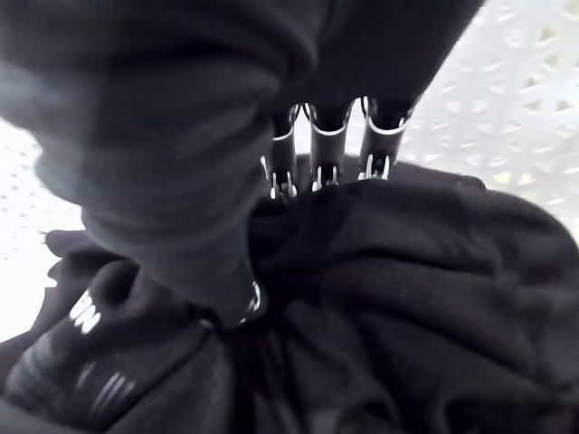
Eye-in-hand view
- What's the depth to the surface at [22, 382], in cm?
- Around 10.4 centimeters
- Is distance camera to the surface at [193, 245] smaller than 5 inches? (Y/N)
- Y
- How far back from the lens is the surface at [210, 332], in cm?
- Around 11.3 centimeters
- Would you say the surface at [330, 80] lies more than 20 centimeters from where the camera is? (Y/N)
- N
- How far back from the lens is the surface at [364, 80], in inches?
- Around 3.0 inches
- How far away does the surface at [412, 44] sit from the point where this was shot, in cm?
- Around 6.7 centimeters
